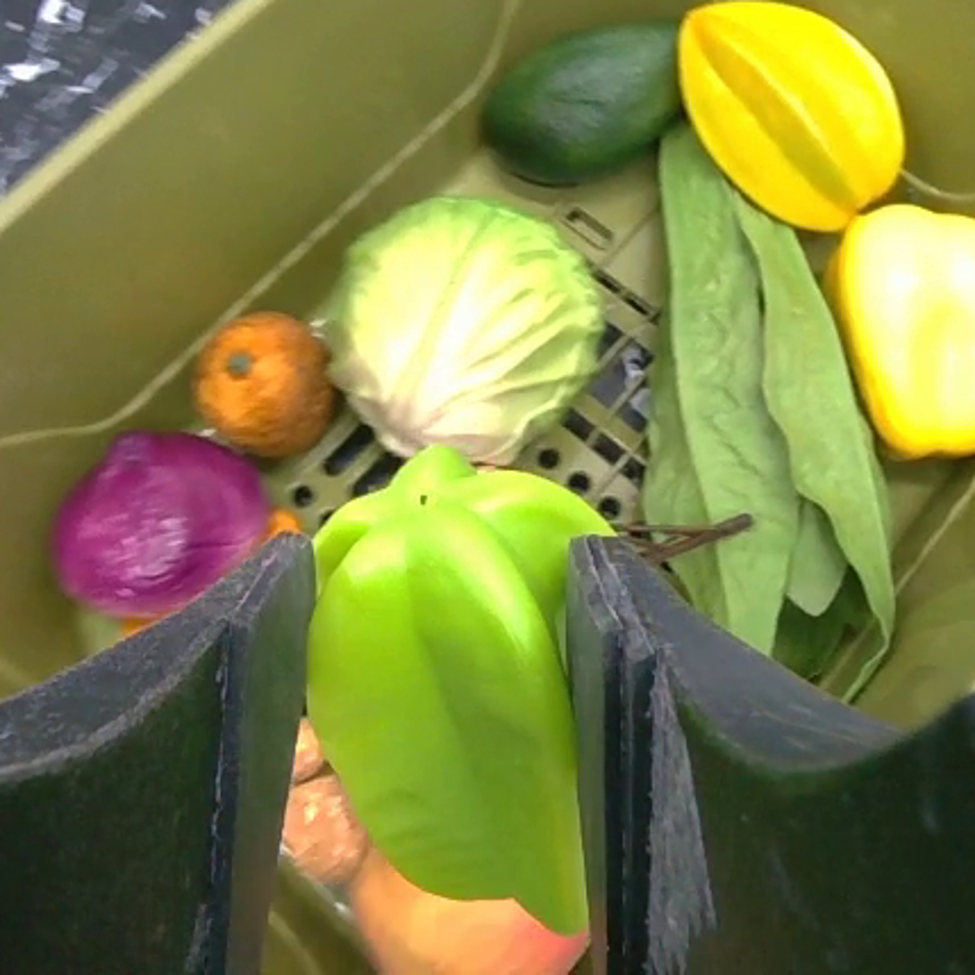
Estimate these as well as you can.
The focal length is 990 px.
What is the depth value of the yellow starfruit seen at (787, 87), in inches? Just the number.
13.8

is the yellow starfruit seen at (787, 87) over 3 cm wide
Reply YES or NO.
YES

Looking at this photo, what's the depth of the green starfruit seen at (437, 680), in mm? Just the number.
137

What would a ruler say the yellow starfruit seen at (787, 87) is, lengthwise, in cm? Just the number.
9.9

